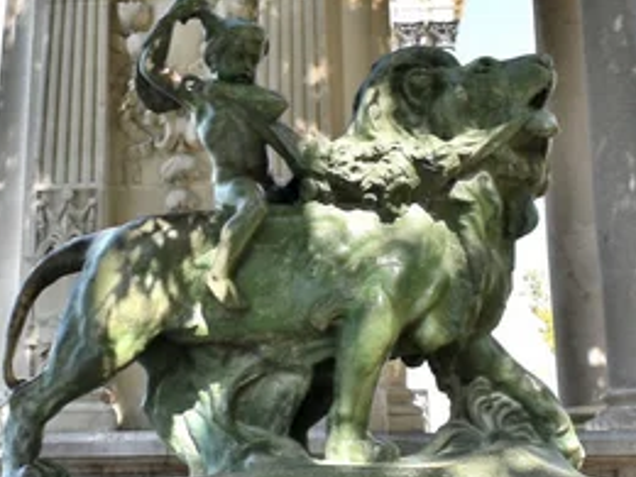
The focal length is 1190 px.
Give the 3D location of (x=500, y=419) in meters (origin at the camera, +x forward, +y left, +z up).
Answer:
(5.23, -0.79, -0.79)

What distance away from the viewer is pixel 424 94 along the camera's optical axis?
5.55 m

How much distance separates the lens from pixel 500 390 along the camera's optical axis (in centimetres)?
535

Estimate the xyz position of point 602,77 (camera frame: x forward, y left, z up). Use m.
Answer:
(12.47, -2.99, 1.70)

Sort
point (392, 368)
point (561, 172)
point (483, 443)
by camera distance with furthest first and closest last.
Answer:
1. point (561, 172)
2. point (392, 368)
3. point (483, 443)

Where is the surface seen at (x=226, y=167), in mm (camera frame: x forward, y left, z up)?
(5537, 429, 332)

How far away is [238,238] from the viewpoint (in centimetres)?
520

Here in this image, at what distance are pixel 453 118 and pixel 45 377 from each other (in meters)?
2.18

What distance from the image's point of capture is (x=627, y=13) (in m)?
12.6

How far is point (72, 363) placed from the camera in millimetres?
5259

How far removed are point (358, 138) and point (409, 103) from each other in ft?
1.05

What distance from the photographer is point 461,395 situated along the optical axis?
17.8 ft

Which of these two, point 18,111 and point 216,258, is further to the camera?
point 18,111

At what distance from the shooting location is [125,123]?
11473 mm

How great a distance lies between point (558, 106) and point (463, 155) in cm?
1127

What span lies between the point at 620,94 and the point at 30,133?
236 inches

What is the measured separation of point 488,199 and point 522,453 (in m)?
1.16

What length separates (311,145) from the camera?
5.44 metres

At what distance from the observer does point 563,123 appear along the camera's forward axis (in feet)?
52.6

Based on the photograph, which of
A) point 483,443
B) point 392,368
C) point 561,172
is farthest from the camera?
point 561,172

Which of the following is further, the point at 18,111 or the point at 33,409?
the point at 18,111

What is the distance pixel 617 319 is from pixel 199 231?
737 centimetres
